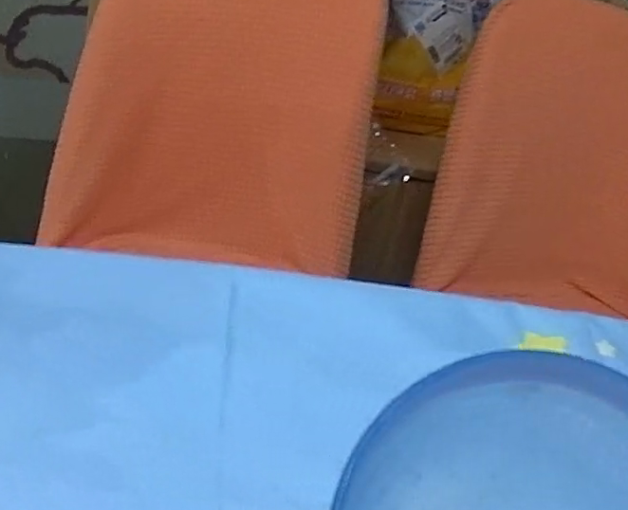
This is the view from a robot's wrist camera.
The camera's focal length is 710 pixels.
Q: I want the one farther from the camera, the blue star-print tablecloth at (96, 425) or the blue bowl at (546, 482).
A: the blue star-print tablecloth
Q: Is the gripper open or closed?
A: No gripper is visible
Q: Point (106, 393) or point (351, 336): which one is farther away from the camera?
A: point (351, 336)
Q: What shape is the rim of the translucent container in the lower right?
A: Its visible rim is curved, as if it were round.
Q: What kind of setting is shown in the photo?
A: It shows a table covered with a light blue cloth, with two fabric-covered chairs behind it.
